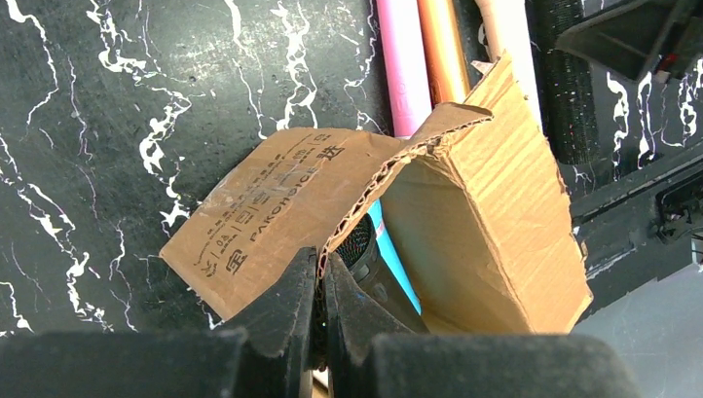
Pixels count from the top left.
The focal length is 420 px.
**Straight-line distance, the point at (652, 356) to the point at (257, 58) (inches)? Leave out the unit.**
25.1

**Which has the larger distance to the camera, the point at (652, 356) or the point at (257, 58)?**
point at (652, 356)

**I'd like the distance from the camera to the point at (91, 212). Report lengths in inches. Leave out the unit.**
12.1

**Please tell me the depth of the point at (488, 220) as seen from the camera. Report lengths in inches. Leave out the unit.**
9.7

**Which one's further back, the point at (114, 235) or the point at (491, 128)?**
point at (114, 235)

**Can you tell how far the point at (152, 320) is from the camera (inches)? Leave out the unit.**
13.2

